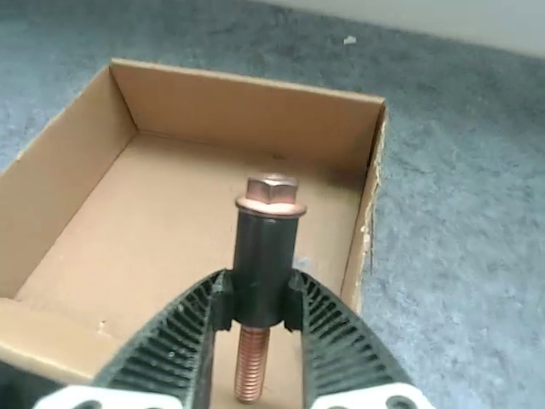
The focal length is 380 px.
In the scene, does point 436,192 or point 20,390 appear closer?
point 20,390

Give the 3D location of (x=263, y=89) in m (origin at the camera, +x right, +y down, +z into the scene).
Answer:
(-0.010, -0.060, 0.200)

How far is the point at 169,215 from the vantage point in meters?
0.21

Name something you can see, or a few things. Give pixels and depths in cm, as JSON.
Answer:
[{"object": "copper bolt", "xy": [272, 194], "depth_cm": 10.4}]

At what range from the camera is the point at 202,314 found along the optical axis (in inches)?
3.98

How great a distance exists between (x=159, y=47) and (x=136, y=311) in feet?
0.74

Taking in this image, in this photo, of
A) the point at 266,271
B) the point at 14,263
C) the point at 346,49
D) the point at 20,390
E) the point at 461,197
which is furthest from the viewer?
the point at 346,49

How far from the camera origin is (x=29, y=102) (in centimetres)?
27.5

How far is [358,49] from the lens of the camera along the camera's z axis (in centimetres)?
30.2

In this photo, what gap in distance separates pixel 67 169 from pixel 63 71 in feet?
0.47

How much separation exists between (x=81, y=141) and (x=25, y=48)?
0.615 feet

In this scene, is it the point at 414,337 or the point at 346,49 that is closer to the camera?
the point at 414,337

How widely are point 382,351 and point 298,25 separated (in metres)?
0.30

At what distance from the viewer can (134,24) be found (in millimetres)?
336

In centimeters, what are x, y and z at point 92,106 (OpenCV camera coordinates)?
(-10.1, -5.2, 20.4)

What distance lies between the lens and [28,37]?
329mm

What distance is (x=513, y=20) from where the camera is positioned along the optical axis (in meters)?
0.28

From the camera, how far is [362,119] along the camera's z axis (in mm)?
196
